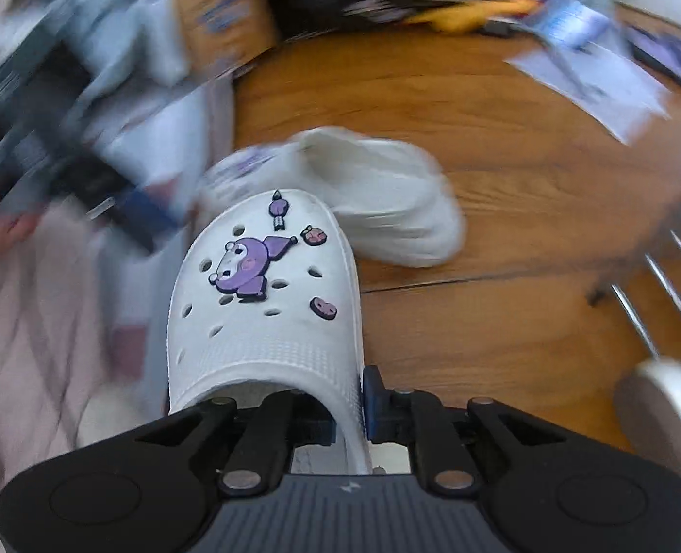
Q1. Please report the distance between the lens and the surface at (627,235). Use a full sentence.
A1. From where the picture was taken, the surface at (627,235) is about 332 millimetres away.

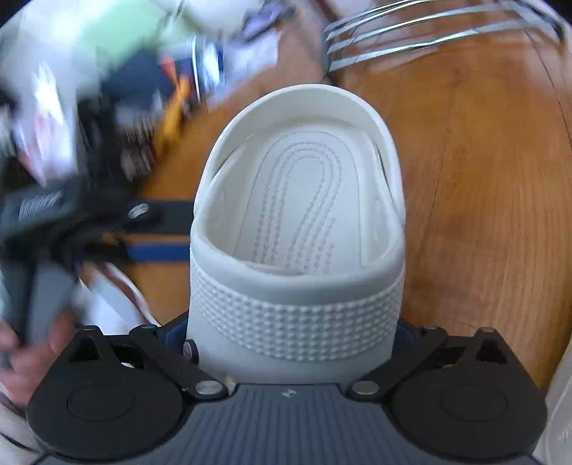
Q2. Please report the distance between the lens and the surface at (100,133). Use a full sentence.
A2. From where the picture was taken, the surface at (100,133) is about 491 millimetres away.

